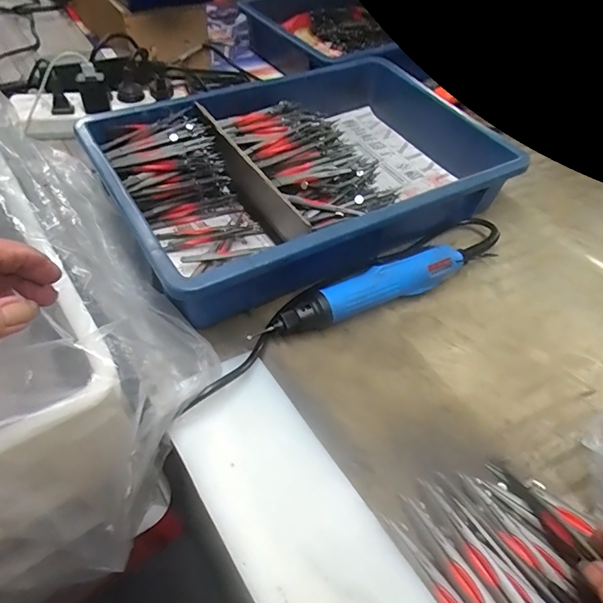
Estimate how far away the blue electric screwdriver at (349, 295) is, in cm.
43.0
